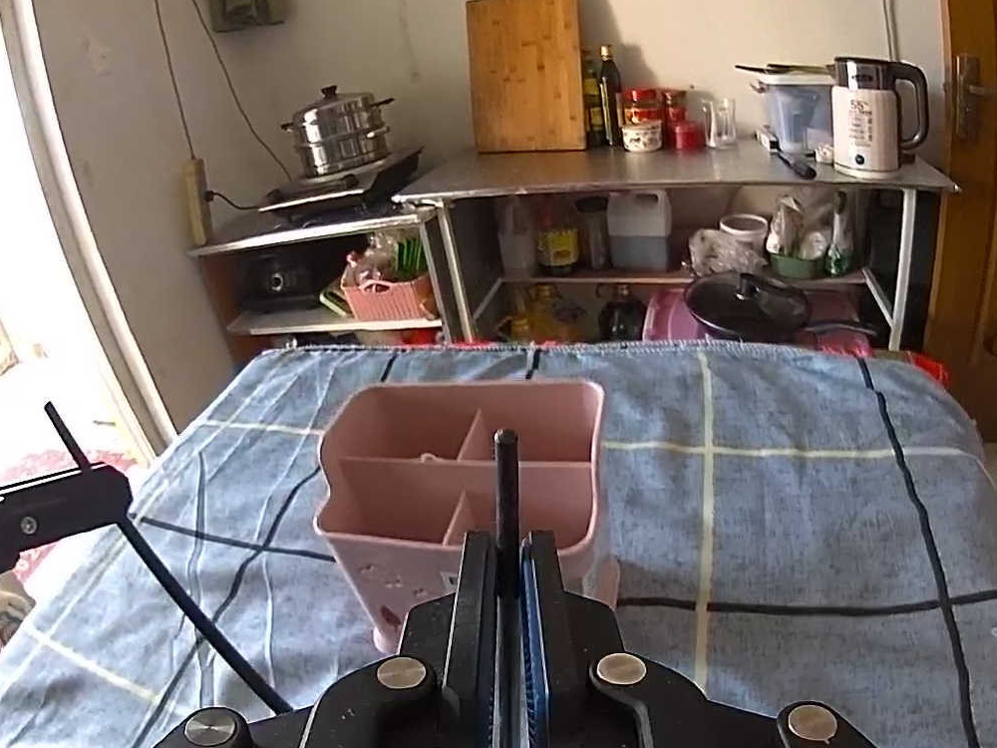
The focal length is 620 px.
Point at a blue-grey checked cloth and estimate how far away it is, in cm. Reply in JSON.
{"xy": [785, 565], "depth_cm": 35.4}
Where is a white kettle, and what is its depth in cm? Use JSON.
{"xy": [867, 148], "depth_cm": 95.5}
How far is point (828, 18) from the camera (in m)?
1.167
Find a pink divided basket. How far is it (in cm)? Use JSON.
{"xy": [403, 553], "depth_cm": 29.5}
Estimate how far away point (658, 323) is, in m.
1.465
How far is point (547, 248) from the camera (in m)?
1.604
